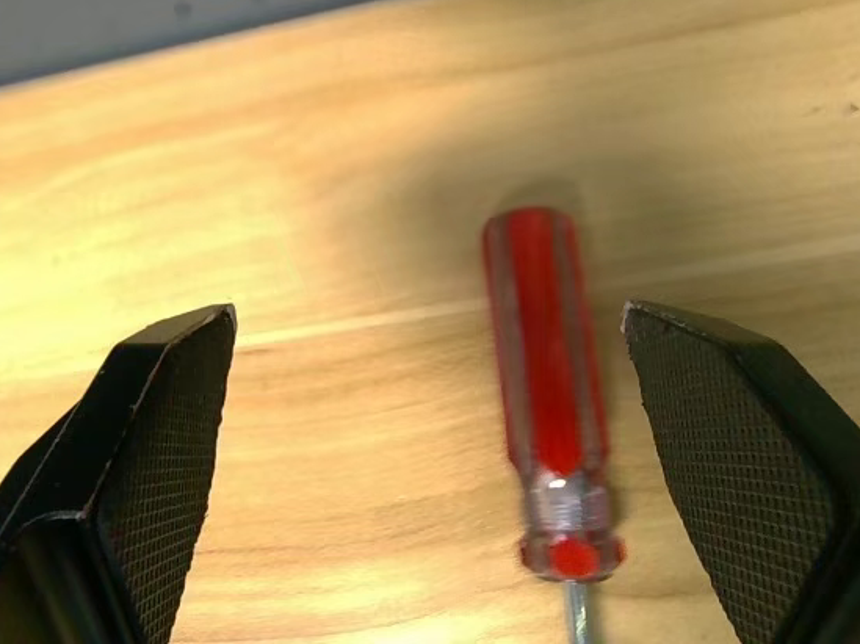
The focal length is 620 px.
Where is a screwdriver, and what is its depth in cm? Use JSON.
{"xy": [553, 408], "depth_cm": 15.6}
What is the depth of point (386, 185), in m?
0.19
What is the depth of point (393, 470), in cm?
17.1
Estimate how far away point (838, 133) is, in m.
0.17
